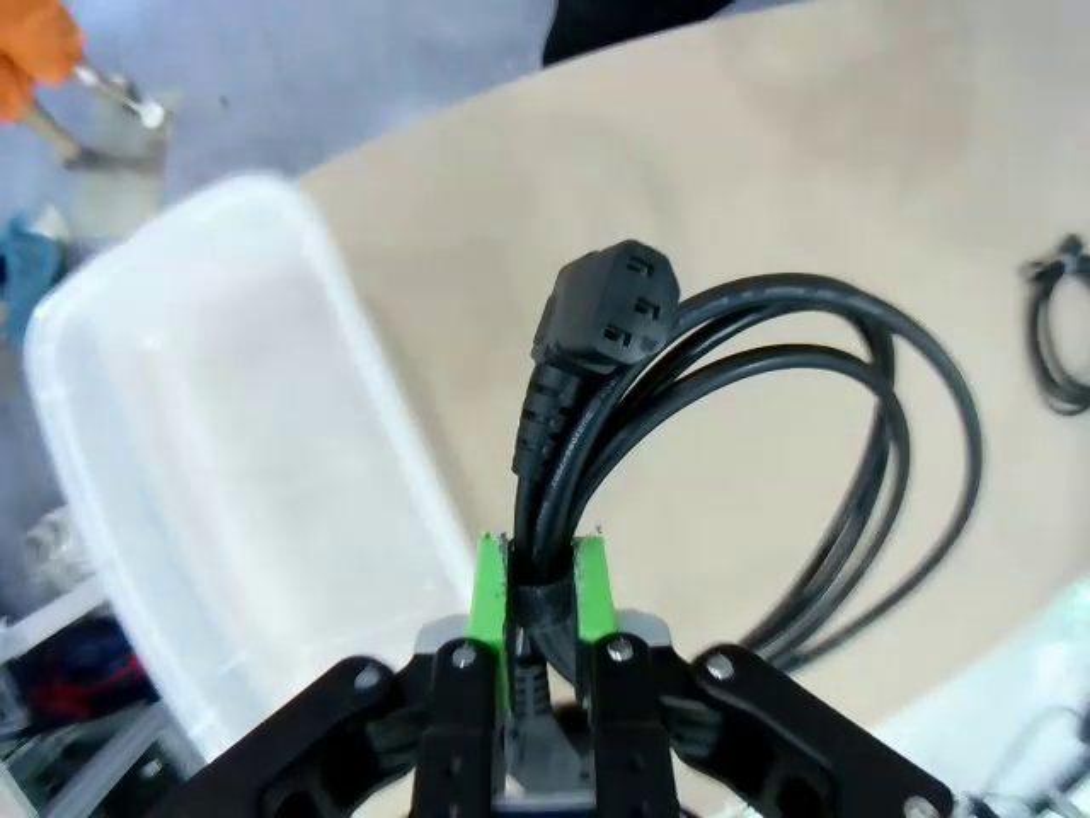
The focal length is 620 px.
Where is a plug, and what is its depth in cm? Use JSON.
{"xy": [610, 311], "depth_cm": 12.3}
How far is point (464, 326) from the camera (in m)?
0.41
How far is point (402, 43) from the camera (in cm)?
120.1
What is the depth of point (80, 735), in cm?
118.6
